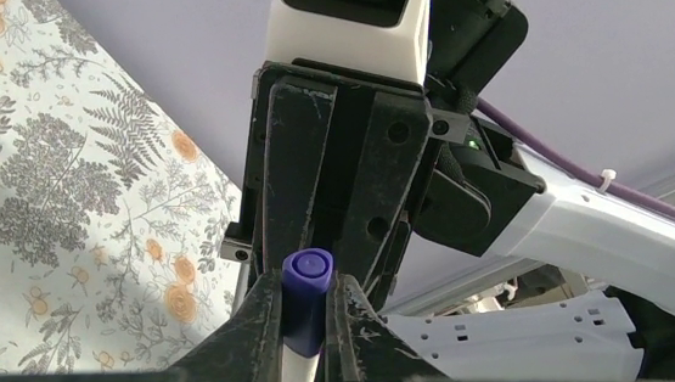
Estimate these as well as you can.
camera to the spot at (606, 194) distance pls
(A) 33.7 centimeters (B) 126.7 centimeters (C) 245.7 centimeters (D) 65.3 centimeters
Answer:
A
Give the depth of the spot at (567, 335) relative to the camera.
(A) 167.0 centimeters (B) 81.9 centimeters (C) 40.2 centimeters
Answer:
C
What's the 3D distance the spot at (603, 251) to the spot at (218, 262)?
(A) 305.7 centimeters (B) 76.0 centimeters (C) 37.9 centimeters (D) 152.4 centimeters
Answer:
C
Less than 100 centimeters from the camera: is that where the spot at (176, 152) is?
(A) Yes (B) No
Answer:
A
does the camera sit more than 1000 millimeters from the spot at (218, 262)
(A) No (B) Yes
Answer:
A
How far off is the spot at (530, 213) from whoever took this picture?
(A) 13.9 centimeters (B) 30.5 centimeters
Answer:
B
